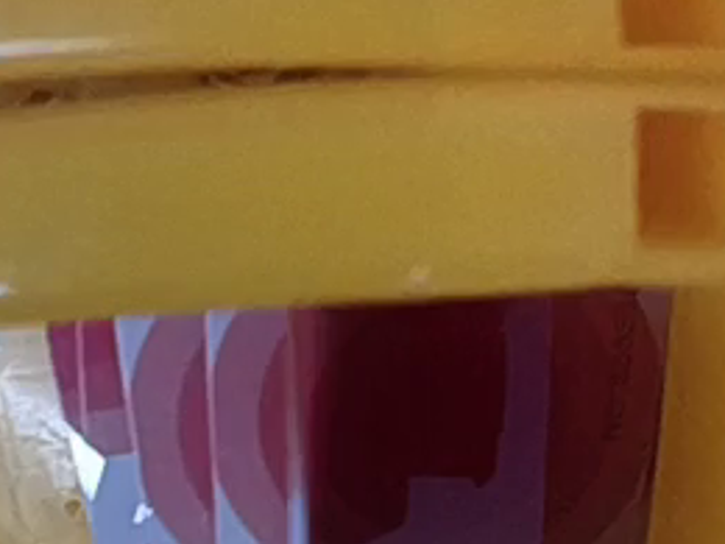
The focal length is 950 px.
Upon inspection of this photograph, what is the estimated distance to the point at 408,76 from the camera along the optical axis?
0.04 m

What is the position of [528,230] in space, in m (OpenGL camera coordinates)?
(0.007, 0.002, -0.043)

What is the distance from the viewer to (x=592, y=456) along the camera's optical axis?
0.356 feet

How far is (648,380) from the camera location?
0.11 m

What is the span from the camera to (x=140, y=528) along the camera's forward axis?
113mm

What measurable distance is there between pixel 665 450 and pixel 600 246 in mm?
78

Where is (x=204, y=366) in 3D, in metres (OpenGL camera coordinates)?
(-0.018, -0.011, -0.107)

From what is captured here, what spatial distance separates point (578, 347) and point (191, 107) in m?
0.07

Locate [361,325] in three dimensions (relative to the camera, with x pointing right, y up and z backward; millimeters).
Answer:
(0, -6, -104)

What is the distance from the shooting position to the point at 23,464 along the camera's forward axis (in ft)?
0.41

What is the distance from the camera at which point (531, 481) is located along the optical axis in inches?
4.26

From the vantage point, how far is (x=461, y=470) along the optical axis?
0.353 feet

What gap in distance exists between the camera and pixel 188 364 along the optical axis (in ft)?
0.35

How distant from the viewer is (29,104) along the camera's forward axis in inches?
1.60
